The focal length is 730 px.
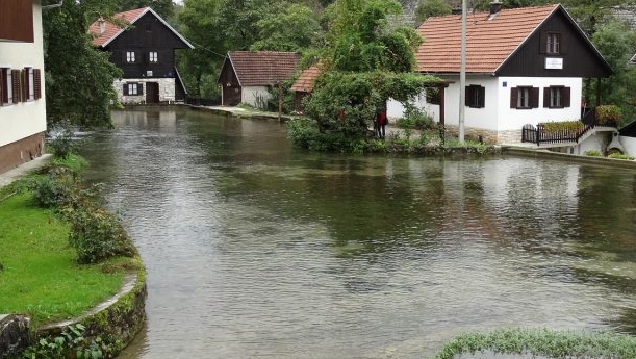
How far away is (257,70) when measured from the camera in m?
54.3

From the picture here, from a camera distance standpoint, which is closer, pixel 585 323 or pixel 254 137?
pixel 585 323

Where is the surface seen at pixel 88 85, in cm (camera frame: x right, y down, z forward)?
(-856, -354, 2799)

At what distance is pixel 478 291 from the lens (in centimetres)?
1089

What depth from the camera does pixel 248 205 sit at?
17.7 meters

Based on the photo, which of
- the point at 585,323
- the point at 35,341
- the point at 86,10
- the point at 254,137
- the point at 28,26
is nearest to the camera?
the point at 35,341

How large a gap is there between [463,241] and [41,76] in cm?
1622

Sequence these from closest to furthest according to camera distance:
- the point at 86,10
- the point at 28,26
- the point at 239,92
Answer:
1. the point at 28,26
2. the point at 86,10
3. the point at 239,92

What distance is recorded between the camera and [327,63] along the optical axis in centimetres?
3120

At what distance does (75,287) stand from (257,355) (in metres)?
2.53

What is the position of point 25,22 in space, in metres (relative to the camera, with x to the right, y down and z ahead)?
(-6.96, -3.77, 17.86)

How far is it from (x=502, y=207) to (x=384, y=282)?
7021 millimetres

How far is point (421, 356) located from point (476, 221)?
7889 mm

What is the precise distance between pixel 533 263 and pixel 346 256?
129 inches

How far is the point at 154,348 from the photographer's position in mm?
8905

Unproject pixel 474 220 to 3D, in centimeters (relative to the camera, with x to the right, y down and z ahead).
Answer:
(349, 91, 1604)

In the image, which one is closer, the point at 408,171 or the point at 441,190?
the point at 441,190

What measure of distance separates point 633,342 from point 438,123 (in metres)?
24.7

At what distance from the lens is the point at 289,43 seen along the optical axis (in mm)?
59237

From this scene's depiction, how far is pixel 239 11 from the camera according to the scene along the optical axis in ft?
201

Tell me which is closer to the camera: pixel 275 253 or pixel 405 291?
pixel 405 291

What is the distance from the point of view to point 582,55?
105ft

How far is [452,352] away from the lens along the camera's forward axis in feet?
27.9
